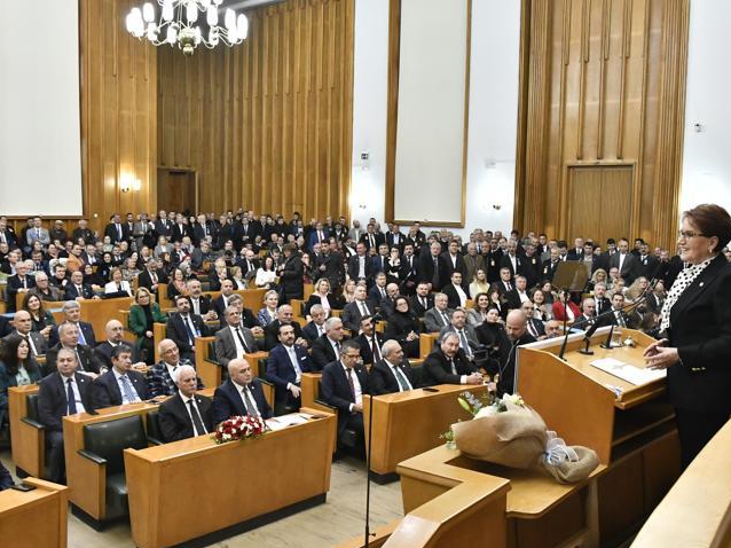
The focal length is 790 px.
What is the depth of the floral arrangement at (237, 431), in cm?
466.4
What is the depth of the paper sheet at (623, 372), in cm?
328.4
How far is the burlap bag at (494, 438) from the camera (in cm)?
306.4
